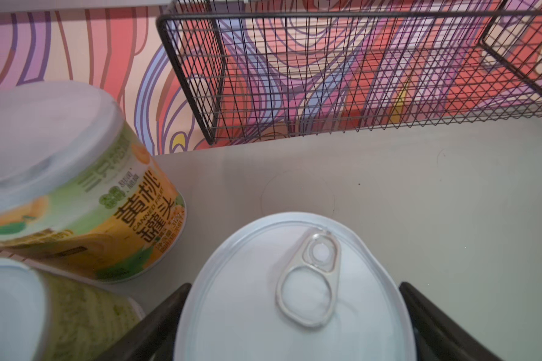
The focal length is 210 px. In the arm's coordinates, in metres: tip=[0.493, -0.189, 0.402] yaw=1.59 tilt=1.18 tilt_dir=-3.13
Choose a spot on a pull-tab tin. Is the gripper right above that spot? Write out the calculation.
Pull-tab tin: at (318, 254)
Where the gripper would land: (293, 297)
Offset right in the picture ~ 0.010 m
Offset up in the picture ~ 0.010 m
Picture right, in the arm's axes = (cos(yaw), sin(yaw)) = (cos(1.59), sin(1.59)) = (-0.019, 1.000)
Picture up, in the arm's axes = (-sin(yaw), cos(yaw)) = (-1.000, -0.019)
Move = offset right * picture right + offset up * picture up = 0.010 * (-0.019, 1.000) + 0.010 * (-1.000, -0.019) = (-0.010, 0.010) m
Goal = tip + move = (0.493, -0.189) + (-0.010, 0.010) = (0.483, -0.179) m
Distance to move = sqrt((-0.010)**2 + 0.010**2) = 0.014 m
Lined up (within 0.02 m)? 0.014 < 0.02, so yes
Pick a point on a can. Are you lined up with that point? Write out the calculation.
Can: at (259, 316)
Where the gripper would land: (293, 297)
Offset right in the picture ~ -0.012 m
Offset up in the picture ~ -0.010 m
Picture right, in the arm's axes = (cos(yaw), sin(yaw)) = (cos(1.59), sin(1.59)) = (-0.019, 1.000)
Picture up, in the arm's axes = (-sin(yaw), cos(yaw)) = (-1.000, -0.019)
Move = offset right * picture right + offset up * picture up = -0.012 * (-0.019, 1.000) + (-0.010) * (-1.000, -0.019) = (0.010, -0.012) m
Goal = tip + move = (0.493, -0.189) + (0.010, -0.012) = (0.503, -0.201) m
Distance to move = sqrt(0.010**2 + (-0.012)**2) = 0.016 m
Lined up (within 0.02 m)? 0.016 < 0.02, so yes
